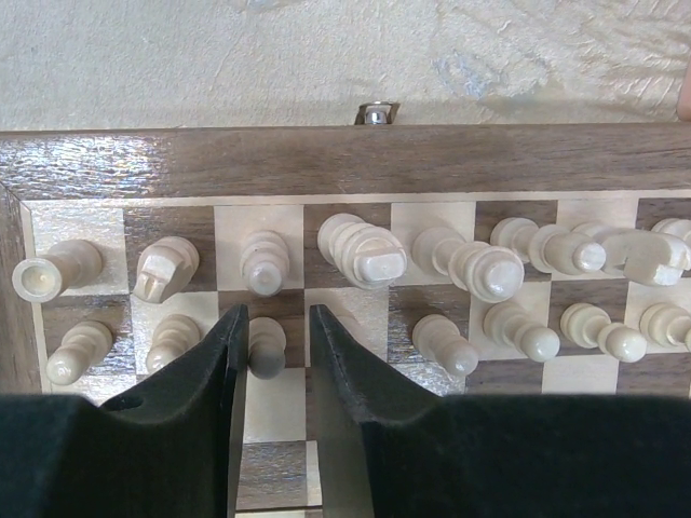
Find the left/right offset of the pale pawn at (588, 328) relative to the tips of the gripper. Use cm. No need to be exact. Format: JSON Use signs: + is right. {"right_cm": 11}
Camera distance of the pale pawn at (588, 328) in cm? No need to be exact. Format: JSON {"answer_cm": 17}
